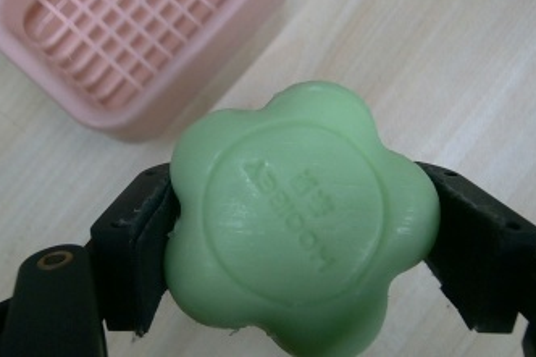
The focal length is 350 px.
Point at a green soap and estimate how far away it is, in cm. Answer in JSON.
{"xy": [309, 222], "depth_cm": 7.1}
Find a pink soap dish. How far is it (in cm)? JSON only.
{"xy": [120, 37], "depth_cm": 15.8}
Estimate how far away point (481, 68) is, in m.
0.175
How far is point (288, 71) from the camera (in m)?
0.174
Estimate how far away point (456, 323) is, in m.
0.169
